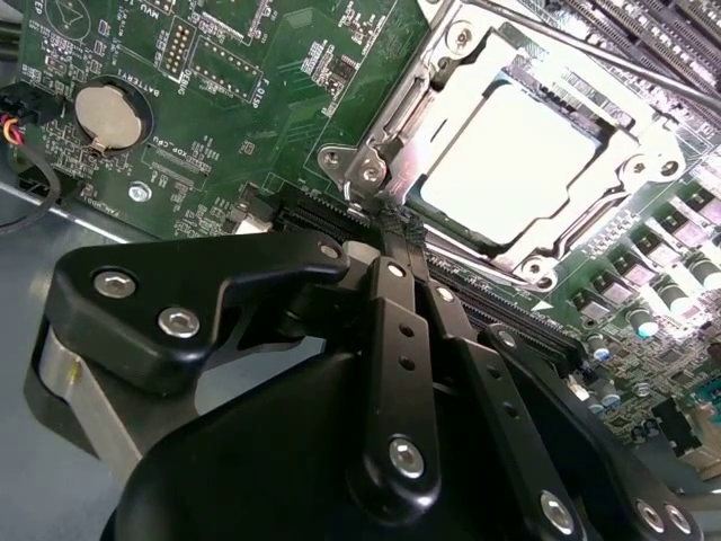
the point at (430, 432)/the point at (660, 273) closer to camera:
The point at (430, 432).
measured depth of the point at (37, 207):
138mm.
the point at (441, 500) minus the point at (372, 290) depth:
-40mm.
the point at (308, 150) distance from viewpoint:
146mm.
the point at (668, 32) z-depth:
119mm.
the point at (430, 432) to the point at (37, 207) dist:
139mm.
